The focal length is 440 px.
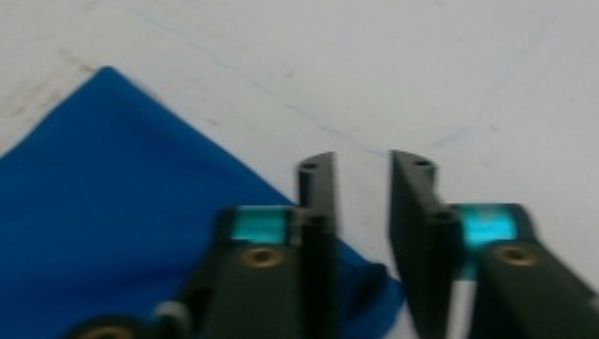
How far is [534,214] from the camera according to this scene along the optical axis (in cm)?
14.4

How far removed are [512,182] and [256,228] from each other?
10.7 cm

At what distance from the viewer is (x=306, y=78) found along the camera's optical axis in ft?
0.622

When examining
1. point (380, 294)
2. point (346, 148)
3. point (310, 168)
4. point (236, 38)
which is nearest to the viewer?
point (310, 168)

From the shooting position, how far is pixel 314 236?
0.082m

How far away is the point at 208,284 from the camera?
73 mm

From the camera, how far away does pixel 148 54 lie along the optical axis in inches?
8.39

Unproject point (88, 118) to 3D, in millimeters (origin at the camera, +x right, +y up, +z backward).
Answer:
(-92, 22, -196)

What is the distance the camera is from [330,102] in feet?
0.595

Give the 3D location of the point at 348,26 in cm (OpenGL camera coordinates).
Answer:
(2.2, 6.5, -20.0)

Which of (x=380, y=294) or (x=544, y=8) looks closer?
(x=380, y=294)

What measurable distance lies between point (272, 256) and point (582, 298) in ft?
0.158

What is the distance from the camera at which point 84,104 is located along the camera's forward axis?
200 millimetres

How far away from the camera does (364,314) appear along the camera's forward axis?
0.402 feet

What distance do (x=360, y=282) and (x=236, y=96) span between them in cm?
10.3

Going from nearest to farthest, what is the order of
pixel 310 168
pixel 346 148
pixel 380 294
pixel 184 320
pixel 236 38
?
pixel 184 320
pixel 310 168
pixel 380 294
pixel 346 148
pixel 236 38

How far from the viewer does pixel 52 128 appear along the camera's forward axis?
19.7 centimetres

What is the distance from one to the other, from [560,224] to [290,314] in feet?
0.395

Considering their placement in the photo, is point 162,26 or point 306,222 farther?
point 162,26

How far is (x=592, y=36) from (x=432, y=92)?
70mm

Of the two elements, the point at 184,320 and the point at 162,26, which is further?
the point at 162,26

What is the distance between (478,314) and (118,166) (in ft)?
0.500

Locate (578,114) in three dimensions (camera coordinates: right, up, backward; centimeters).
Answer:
(10.5, 2.1, -15.9)
